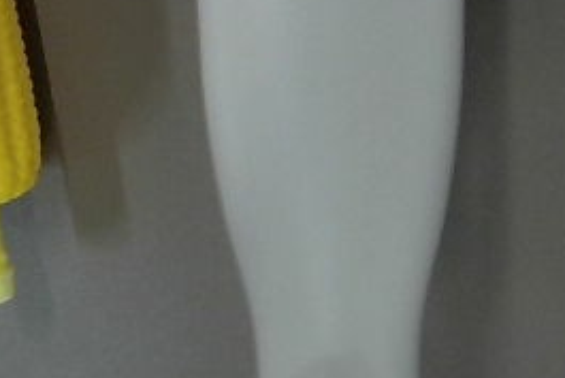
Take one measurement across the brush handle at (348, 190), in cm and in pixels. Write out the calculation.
Actual size ~ 2.8 cm
Edges: (220, 190), (446, 190)
Size in the image = 446 - 220 = 226 px
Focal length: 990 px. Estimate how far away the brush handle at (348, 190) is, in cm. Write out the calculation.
Depth = focal length * actual size / size in the image = 990 * 2.8 / 226 = 12.3 cm
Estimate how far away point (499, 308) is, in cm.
23.8
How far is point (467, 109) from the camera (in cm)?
22.8
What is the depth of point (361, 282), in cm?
11.9
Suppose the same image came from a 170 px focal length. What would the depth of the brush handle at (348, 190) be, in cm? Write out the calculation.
Depth = focal length * actual size / size in the image = 170 * 2.8 / 226 = 2.1 cm
